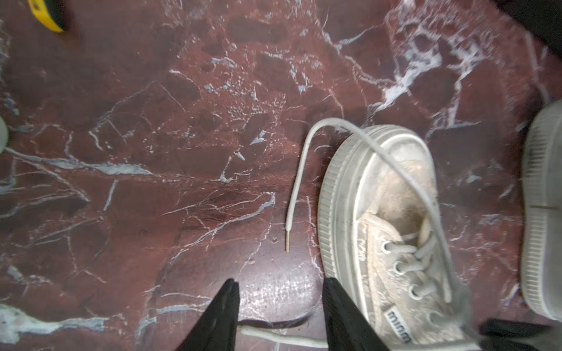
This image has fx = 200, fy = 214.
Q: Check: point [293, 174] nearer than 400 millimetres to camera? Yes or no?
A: yes
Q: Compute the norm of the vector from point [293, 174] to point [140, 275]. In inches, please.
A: about 5.5 inches
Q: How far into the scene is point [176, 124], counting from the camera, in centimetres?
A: about 15.5 centimetres
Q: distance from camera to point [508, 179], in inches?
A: about 9.8 inches
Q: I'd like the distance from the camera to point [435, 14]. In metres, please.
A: about 0.227 metres
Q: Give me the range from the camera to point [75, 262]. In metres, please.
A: about 0.137 metres
